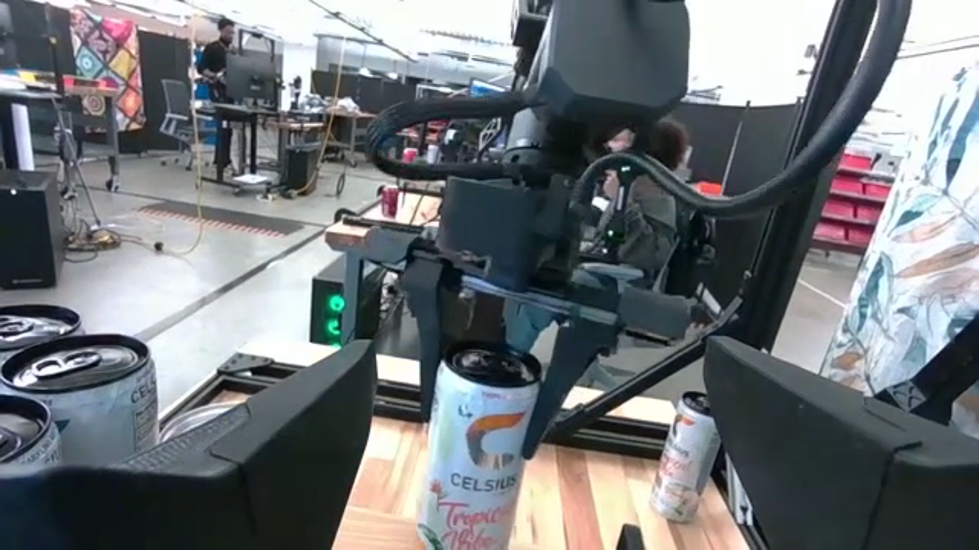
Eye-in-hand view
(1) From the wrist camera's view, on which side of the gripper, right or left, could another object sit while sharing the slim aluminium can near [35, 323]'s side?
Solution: left
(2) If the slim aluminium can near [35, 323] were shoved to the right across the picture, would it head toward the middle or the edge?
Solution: the middle
